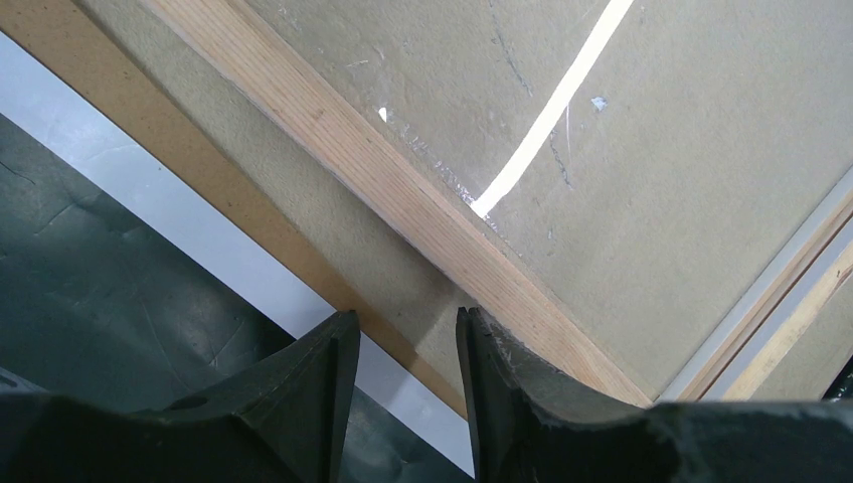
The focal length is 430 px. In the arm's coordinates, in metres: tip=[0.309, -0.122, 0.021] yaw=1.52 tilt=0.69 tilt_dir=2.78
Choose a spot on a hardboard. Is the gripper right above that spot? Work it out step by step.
Hardboard: pixel (709, 156)
Spot straight below the gripper: (404, 309)
Error right in the picture ≈ 0.136 m
Error up in the picture ≈ 0.058 m
Picture right, in the arm's axes = (cos(yaw), sin(yaw)) = (cos(1.52), sin(1.52)) = (0.051, 0.999)
Picture up, in the arm's axes = (-sin(yaw), cos(yaw)) = (-0.999, 0.051)
Move = error right * picture right + error up * picture up = 0.136 * (0.051, 0.999) + 0.058 * (-0.999, 0.051) = (-0.051, 0.139) m
Target = tip + move = (0.309, -0.122) + (-0.051, 0.139) = (0.258, 0.017) m
Length of the move = sqrt((-0.051)^2 + 0.139^2) = 0.148 m
Lined up (within 0.02 m)? 0.148 >= 0.02, so no
